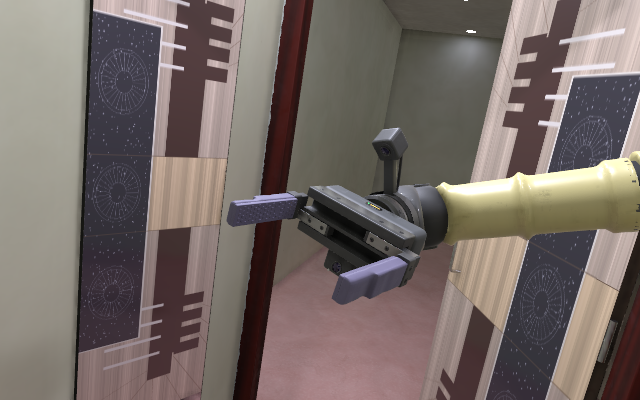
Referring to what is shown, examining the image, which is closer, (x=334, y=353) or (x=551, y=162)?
(x=551, y=162)

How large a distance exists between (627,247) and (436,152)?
5.381 m

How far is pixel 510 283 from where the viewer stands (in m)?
1.331

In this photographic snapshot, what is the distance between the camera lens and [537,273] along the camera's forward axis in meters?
1.216

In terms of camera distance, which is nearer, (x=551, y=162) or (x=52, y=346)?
(x=52, y=346)

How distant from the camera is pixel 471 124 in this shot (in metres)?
5.968

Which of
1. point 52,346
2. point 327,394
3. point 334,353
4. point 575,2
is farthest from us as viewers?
point 334,353

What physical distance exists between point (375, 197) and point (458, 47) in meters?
6.093

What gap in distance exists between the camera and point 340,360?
260.1cm

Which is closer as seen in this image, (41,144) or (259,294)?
(41,144)

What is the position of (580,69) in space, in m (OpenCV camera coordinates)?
(0.687, -0.344, 1.149)

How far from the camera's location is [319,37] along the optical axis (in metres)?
3.238

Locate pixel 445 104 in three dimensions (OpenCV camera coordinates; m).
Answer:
(1.739, -1.323, 6.038)

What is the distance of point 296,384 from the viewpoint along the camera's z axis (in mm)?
2317

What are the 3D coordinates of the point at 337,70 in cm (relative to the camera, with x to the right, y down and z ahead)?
(15.3, -113.0, 380.2)

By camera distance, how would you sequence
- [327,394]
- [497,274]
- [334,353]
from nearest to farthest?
1. [497,274]
2. [327,394]
3. [334,353]

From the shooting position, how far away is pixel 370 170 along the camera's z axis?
6140 mm

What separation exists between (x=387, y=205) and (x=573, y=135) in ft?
3.145

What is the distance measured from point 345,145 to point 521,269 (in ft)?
11.185

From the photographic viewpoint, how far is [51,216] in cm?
52.3

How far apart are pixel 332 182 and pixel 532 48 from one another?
312.0 centimetres

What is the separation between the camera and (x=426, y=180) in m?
6.280

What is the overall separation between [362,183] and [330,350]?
3372 mm
